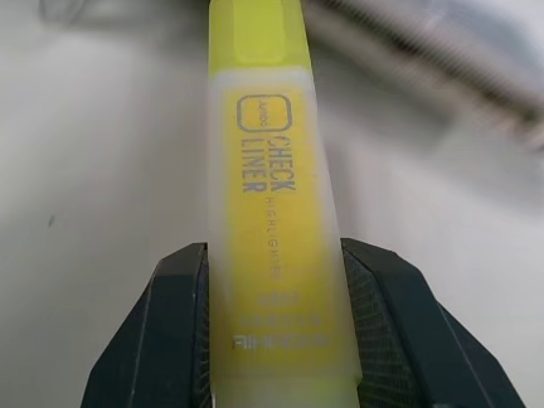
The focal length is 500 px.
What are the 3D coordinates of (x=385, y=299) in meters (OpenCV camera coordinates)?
(0.016, 0.014, 0.073)

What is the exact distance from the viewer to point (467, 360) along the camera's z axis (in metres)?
0.06

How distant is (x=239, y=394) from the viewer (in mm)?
75

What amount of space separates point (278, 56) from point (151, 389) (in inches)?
3.32

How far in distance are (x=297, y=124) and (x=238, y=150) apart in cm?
1.4

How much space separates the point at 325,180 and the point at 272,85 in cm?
2.8

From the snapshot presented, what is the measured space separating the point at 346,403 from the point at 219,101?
67 mm

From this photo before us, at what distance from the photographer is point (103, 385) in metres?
0.06

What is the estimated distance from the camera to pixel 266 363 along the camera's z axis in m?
0.08

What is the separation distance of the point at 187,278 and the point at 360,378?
0.03m

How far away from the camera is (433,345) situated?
0.07 meters

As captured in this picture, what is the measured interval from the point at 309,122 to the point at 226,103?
18 mm

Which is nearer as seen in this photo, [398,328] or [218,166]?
[398,328]

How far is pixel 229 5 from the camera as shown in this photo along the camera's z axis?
0.13 m

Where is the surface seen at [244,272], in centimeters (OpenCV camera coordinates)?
(-0.5, 1.2, 8.5)

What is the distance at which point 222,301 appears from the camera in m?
0.08

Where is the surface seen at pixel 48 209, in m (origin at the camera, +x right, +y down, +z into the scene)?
(-0.071, 0.002, 0.152)

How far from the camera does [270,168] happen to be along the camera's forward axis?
0.10m

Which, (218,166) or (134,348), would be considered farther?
(218,166)

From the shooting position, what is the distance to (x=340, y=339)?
0.08 m
